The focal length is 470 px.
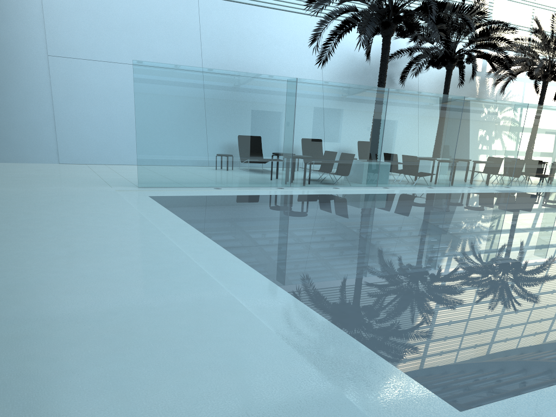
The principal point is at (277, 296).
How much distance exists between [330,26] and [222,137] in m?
10.9

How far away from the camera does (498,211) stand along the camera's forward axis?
35.1ft

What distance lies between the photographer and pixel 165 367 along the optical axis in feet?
9.74

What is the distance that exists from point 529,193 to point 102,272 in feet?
47.5

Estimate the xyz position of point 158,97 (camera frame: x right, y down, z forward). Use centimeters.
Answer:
(-263, -438, 1040)

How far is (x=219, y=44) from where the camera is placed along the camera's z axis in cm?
1706

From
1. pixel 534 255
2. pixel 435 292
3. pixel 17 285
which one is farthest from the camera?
pixel 534 255

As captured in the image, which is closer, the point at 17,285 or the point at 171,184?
the point at 17,285

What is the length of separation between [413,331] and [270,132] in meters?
9.16

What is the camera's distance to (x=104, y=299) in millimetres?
4035

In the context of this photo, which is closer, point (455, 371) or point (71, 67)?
point (455, 371)

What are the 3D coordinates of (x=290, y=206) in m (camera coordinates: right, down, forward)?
(0.26, -1.85, 9.72)

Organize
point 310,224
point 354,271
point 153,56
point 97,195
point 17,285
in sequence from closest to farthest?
point 17,285, point 354,271, point 310,224, point 97,195, point 153,56

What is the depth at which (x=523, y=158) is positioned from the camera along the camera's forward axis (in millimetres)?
16009

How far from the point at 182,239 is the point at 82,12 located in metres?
13.0

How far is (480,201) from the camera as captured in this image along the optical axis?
12.3 meters

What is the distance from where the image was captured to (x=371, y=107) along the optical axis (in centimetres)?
1283

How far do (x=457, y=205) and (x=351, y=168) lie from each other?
325 centimetres

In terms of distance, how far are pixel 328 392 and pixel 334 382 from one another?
0.16 meters

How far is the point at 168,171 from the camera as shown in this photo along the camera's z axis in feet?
36.1

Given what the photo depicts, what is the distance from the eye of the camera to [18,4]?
14308 millimetres

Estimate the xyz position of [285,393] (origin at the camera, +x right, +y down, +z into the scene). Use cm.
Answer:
(4, 56, 276)

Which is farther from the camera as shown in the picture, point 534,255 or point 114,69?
point 114,69
